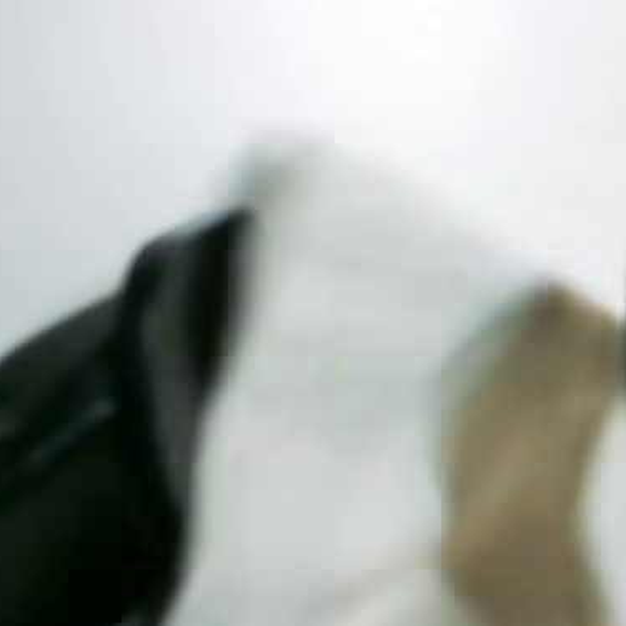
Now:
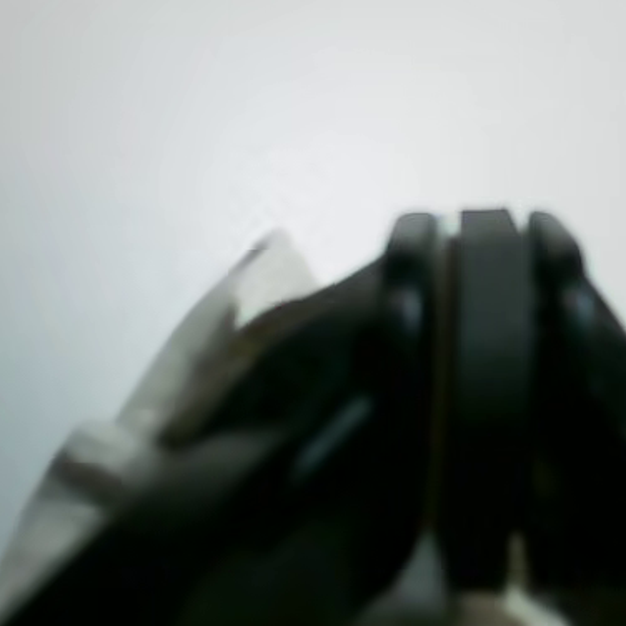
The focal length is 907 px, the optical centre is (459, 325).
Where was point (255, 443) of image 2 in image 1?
on the gripper
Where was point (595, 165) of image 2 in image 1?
out of view
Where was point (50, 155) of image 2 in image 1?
out of view
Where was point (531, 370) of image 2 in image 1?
on the gripper
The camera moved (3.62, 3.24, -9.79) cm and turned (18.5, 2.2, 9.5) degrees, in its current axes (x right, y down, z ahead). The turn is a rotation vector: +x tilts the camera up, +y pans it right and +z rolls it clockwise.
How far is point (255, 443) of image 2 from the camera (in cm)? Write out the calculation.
In image 1: it moves with the camera, so can't triangulate
Depth by eye ~ 8.0 cm
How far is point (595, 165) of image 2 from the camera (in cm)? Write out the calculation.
In image 1: out of view, so can't triangulate
Depth by eye ~ 27.0 cm
